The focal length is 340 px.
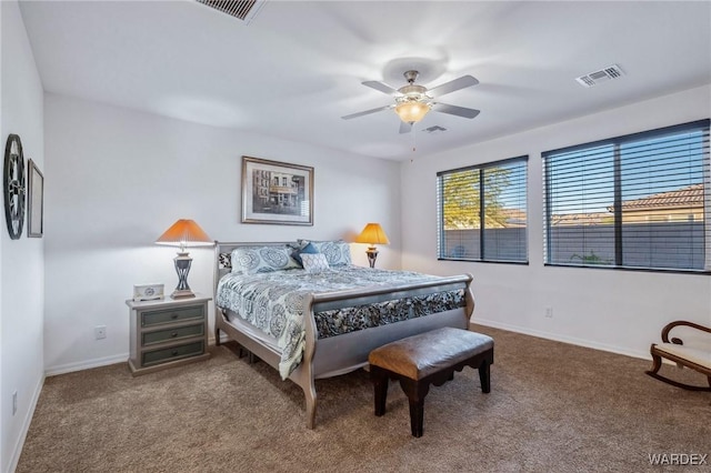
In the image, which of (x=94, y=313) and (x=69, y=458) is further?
(x=94, y=313)

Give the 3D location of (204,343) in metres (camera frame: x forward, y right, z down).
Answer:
(3.43, -1.54, 1.10)

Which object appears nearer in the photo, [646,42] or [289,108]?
[646,42]

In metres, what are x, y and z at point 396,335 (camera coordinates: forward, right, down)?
(2.71, 0.33, 0.80)

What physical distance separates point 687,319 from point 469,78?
3.15 metres

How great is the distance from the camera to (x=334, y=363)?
2.35 metres

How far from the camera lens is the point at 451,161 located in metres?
5.29

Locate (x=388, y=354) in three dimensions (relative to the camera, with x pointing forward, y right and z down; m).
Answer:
(2.25, 0.22, 0.79)

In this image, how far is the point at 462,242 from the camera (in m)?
5.23

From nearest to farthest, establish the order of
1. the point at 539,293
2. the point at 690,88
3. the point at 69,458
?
the point at 69,458 < the point at 690,88 < the point at 539,293

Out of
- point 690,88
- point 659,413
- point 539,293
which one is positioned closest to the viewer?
point 659,413

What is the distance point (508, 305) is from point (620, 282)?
131cm

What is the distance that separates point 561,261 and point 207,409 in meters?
4.10

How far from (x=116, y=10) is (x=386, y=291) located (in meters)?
2.53

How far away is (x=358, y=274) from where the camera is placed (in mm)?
3727

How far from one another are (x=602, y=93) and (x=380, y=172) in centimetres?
326

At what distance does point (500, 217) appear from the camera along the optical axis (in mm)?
4738

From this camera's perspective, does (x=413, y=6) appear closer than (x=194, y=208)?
Yes

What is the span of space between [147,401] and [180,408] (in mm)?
322

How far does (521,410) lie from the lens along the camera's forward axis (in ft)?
7.83

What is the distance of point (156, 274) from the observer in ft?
12.0

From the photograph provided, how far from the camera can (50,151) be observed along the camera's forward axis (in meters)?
3.12

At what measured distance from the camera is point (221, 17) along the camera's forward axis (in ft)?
6.89
